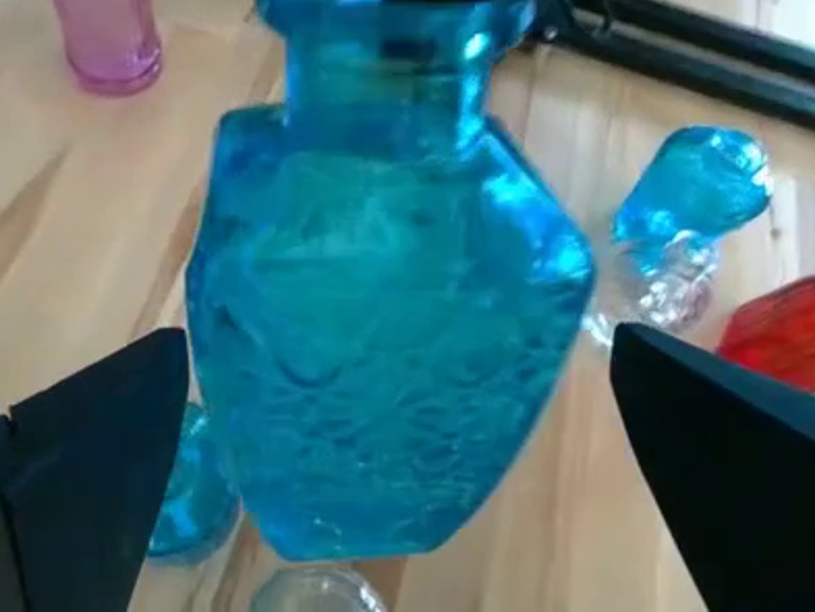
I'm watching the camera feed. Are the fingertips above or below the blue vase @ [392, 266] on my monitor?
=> below
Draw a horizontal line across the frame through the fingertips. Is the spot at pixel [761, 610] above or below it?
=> below
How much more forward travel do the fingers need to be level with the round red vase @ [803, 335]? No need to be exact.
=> 244 mm
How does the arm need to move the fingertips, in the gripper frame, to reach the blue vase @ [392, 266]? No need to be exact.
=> left: 3 mm; up: 20 mm; back: 11 mm
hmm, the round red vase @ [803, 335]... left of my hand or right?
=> right
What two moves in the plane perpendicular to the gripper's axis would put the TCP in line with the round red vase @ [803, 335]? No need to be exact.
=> right: 255 mm; down: 131 mm
